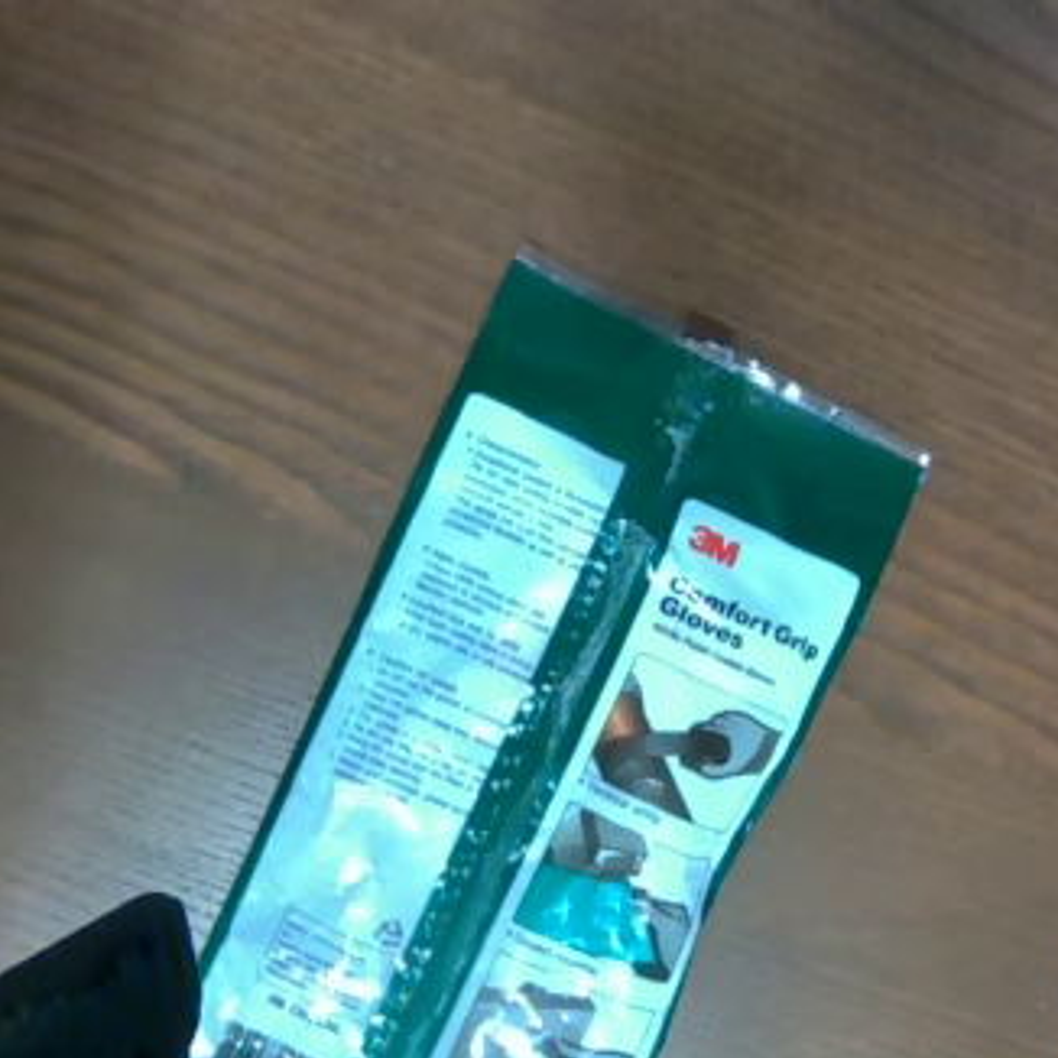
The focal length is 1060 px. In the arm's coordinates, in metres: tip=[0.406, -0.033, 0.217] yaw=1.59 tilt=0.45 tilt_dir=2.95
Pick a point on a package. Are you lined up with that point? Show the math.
Package: at (637, 550)
Going straight down, the gripper lands at: (550, 686)
Error right in the picture: about 0.025 m
Error up in the picture: about 0.040 m
Picture right, in the arm's axes = (cos(yaw), sin(yaw)) = (cos(1.59), sin(1.59)) = (-0.019, 1.000)
Picture up, in the arm's axes = (-sin(yaw), cos(yaw)) = (-1.000, -0.019)
Move = error right * picture right + error up * picture up = 0.025 * (-0.019, 1.000) + 0.040 * (-1.000, -0.019) = (-0.040, 0.024) m
Target = tip + move = (0.406, -0.033) + (-0.040, 0.024) = (0.366, -0.009) m
Distance to move = sqrt((-0.040)^2 + 0.024^2) = 0.047 m
Lined up (within 0.02 m)? 0.047 >= 0.02, so no
